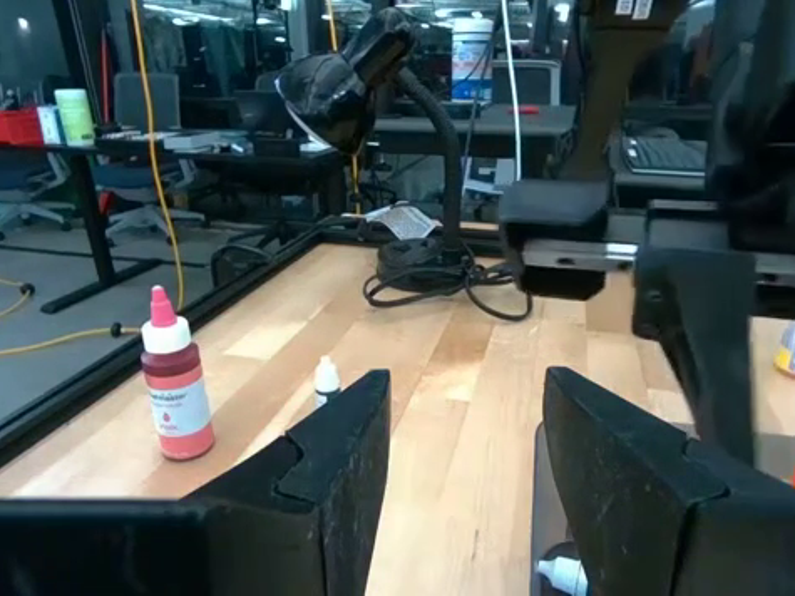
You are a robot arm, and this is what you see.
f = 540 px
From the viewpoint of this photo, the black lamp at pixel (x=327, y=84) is 610 mm away.
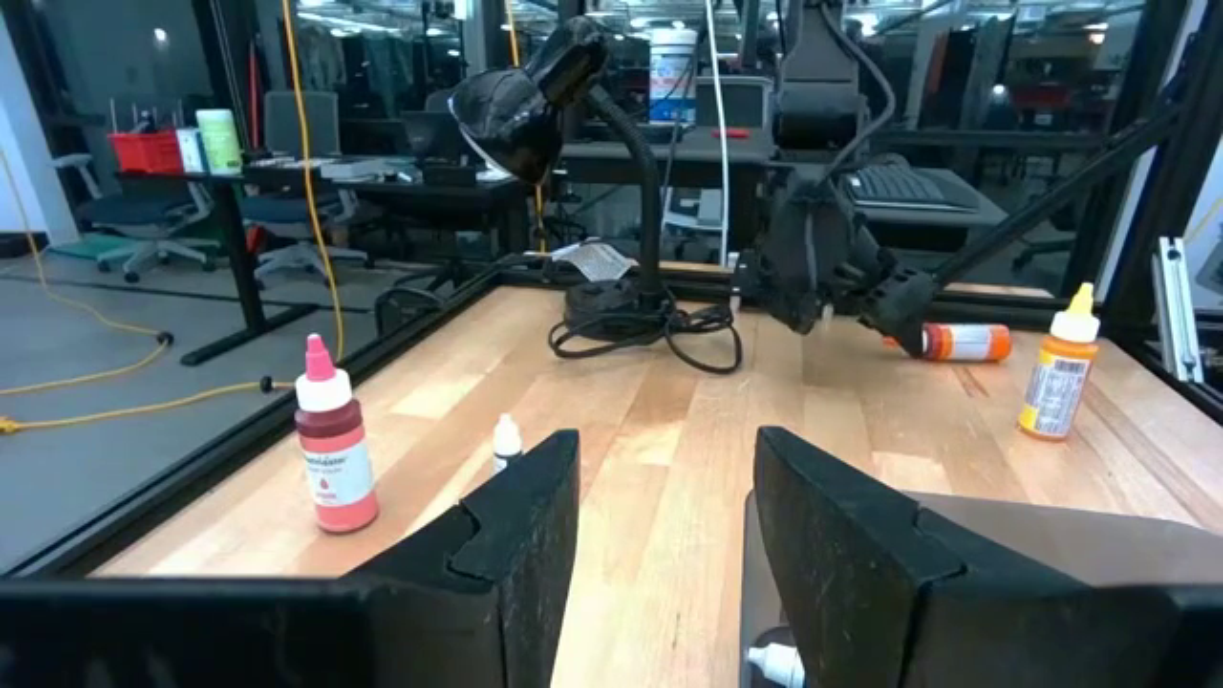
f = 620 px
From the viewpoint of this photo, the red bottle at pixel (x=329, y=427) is 340 mm away.
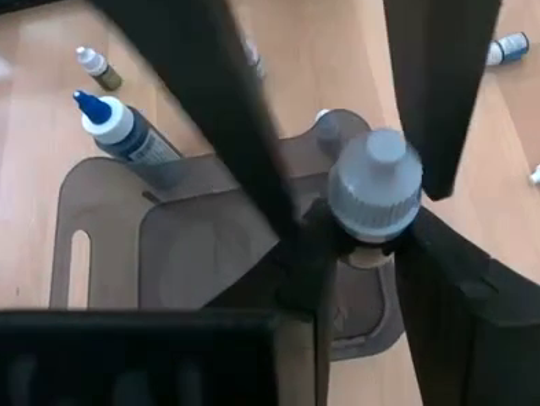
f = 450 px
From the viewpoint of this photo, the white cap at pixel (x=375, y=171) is 79 mm away.
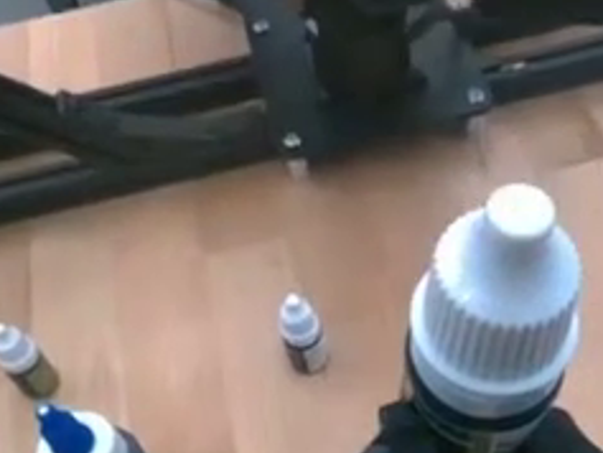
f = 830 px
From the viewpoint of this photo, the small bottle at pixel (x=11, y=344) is 375 mm away.
